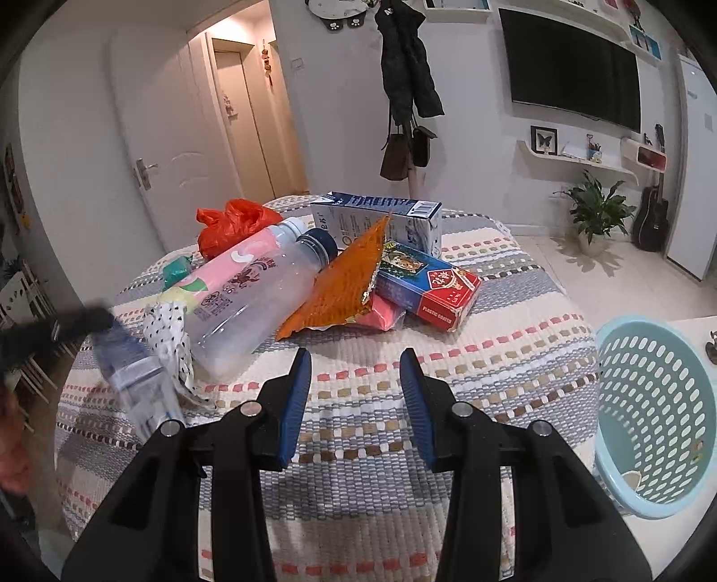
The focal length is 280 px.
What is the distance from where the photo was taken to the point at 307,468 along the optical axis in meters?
0.12

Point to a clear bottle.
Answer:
[265,296]

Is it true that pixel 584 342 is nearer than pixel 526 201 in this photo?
Yes

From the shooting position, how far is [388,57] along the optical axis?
83.9 cm

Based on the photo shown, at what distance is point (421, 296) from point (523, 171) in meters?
1.68

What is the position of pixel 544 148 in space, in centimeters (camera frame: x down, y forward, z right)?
(-84.1, 119.2, 110.2)

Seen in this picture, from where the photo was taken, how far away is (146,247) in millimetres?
1237

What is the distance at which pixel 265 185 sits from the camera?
2.95 meters

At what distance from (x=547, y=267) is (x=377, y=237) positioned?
5.073ft

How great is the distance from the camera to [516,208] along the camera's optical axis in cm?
149.5

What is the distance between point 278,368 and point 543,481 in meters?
0.17

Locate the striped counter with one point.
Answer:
(493, 358)

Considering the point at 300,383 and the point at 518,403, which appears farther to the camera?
the point at 518,403

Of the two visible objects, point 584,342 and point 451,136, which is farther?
point 451,136

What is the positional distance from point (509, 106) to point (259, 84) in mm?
2592

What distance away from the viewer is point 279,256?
0.22m

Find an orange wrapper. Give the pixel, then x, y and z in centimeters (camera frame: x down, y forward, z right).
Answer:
(341, 287), at (-0.2, 16.8, -1.0)

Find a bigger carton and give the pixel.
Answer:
(381, 220)

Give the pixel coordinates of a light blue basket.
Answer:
(663, 421)

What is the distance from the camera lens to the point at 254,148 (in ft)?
8.70

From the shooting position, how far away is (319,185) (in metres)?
1.71

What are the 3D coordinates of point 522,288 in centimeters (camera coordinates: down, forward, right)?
(-0.2, 20.5, 14.0)
